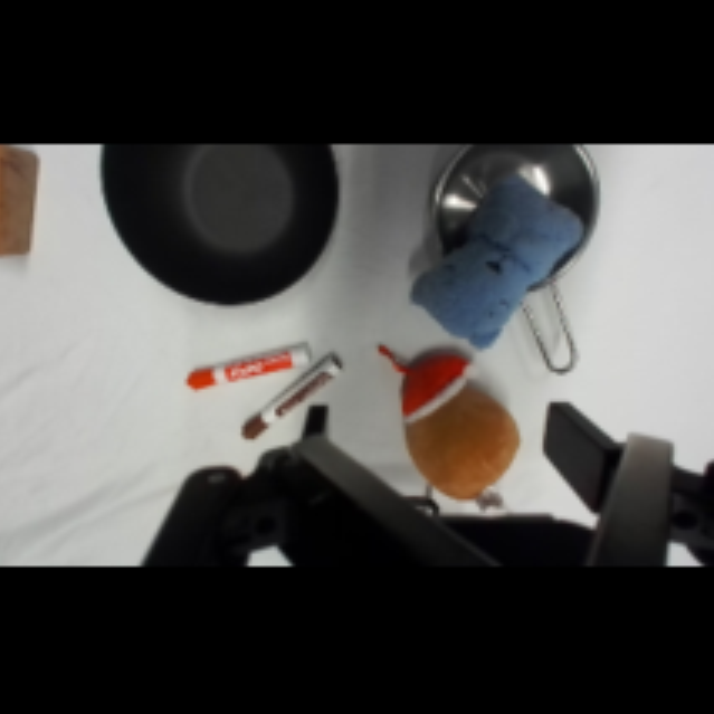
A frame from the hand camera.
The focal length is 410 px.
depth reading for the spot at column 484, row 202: 327 mm.
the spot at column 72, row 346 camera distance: 395 mm.
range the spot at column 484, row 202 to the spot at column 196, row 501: 314 mm.
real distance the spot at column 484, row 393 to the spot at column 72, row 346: 400 mm.
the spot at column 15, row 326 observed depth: 388 mm.
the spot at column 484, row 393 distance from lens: 380 mm.
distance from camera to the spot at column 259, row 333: 396 mm.
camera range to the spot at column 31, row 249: 370 mm.
